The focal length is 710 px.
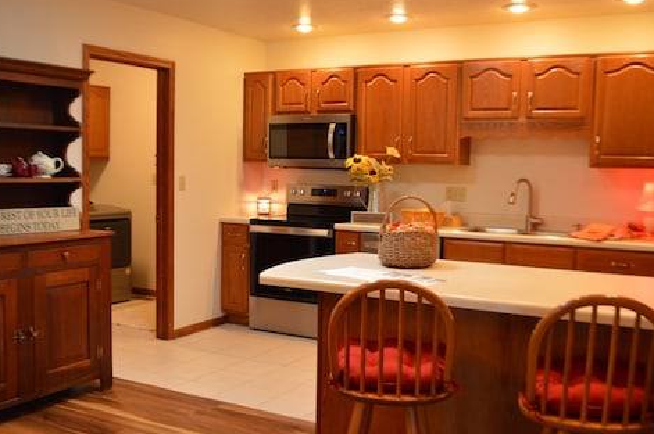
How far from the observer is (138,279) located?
23.0 ft

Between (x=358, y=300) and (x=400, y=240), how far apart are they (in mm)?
323

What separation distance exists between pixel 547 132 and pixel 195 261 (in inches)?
108

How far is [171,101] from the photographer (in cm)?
514

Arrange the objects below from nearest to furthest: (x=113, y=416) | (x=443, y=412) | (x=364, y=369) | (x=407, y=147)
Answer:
(x=364, y=369)
(x=443, y=412)
(x=113, y=416)
(x=407, y=147)

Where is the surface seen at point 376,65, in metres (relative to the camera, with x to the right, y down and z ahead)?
(0.37, -1.12, 5.30)

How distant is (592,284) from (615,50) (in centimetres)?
269

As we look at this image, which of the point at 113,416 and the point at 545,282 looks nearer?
the point at 545,282

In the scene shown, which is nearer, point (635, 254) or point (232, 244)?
point (635, 254)

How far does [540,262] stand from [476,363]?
2.05 metres

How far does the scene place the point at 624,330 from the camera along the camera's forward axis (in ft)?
7.73

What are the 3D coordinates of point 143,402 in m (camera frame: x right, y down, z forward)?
(-1.00, 1.01, 3.82)

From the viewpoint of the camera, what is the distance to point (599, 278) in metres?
2.83

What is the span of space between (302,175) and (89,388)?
8.59 ft

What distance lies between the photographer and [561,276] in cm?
282

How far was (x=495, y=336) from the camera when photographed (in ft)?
8.37

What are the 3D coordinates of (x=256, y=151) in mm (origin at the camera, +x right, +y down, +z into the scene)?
(-582, -535, 5831)

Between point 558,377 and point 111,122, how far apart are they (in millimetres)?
5655

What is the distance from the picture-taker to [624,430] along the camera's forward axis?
1.93m

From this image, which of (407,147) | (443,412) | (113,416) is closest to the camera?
(443,412)

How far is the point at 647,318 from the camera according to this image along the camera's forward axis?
1.93m

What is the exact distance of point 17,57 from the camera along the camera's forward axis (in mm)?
3992

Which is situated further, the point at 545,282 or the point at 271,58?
the point at 271,58
